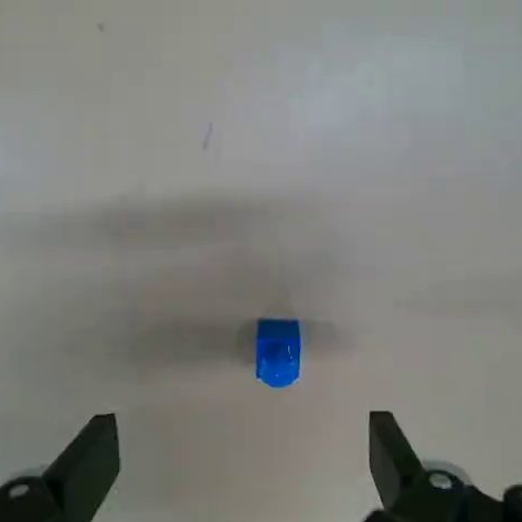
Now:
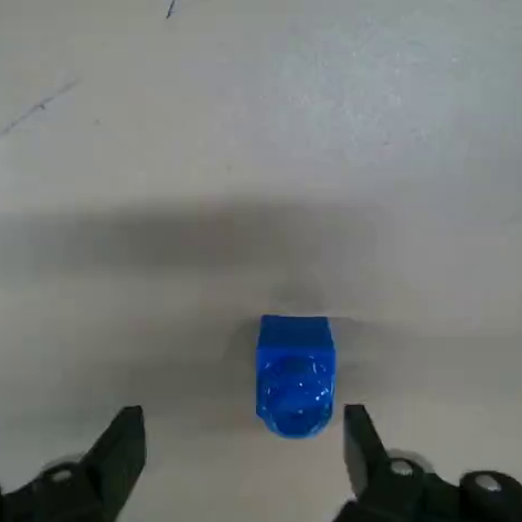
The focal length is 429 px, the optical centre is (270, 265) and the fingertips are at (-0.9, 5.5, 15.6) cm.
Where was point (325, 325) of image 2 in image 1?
[295, 327]
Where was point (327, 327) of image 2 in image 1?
[298, 328]
